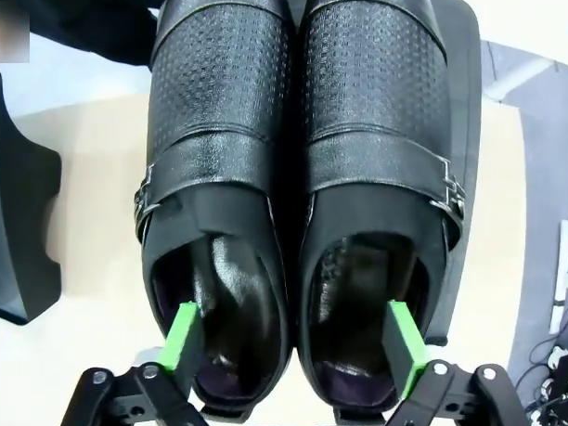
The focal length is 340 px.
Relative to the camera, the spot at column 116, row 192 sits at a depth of 31.5 cm.
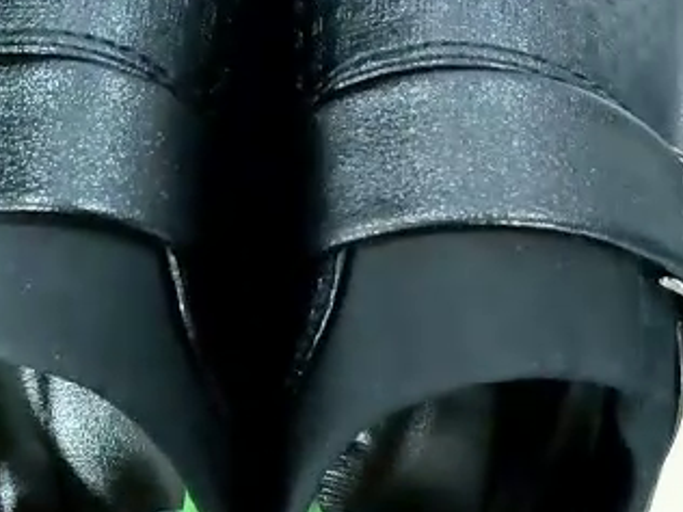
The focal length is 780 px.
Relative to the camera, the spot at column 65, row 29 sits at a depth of 11.2 cm.
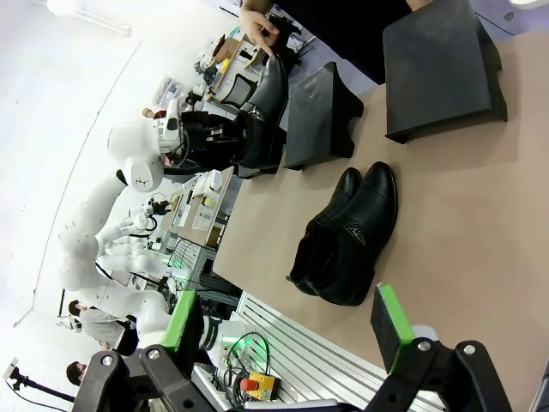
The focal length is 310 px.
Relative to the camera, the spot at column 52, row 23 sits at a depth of 394.5 cm.
